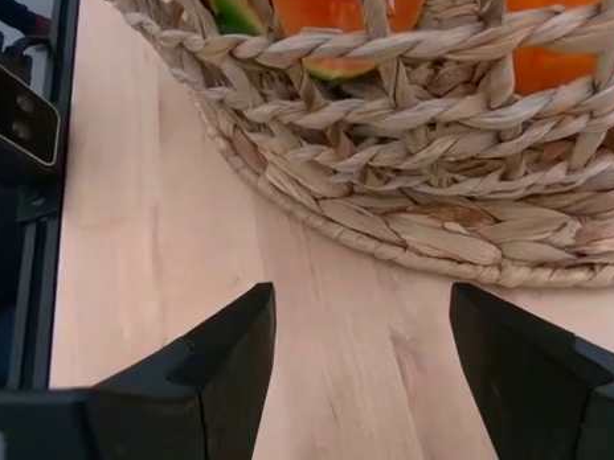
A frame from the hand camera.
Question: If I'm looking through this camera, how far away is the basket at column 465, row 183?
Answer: 14.6 centimetres

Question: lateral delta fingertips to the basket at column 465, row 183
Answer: 3.6 centimetres to the right

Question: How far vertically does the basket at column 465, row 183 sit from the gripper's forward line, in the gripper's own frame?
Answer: 1.7 centimetres up

